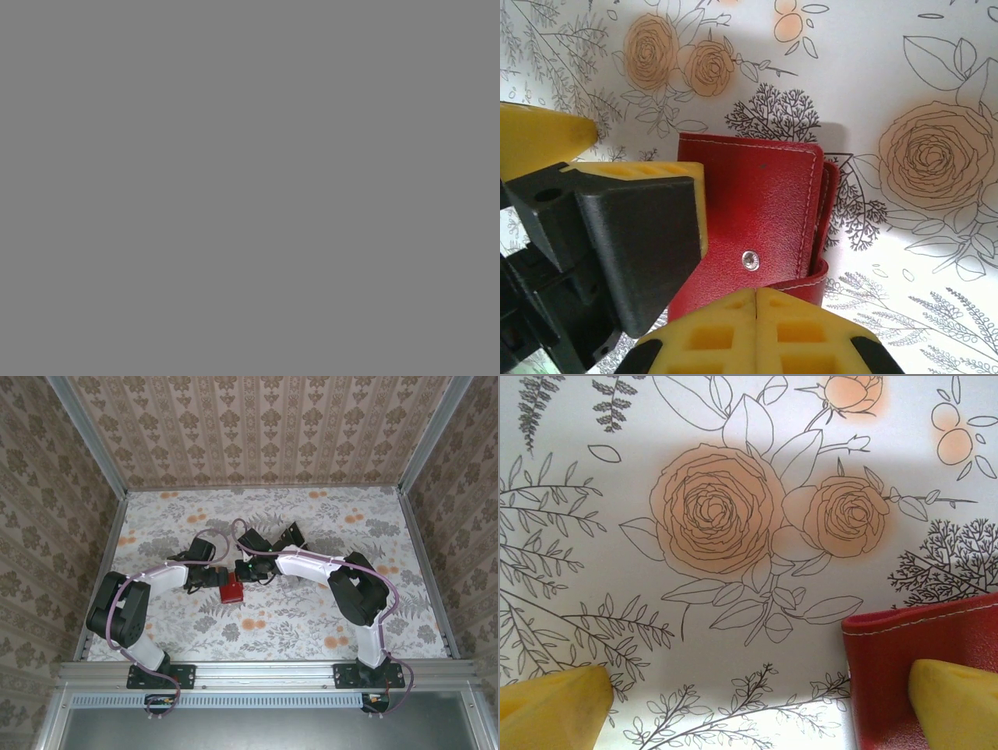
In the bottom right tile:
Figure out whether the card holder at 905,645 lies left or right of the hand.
right
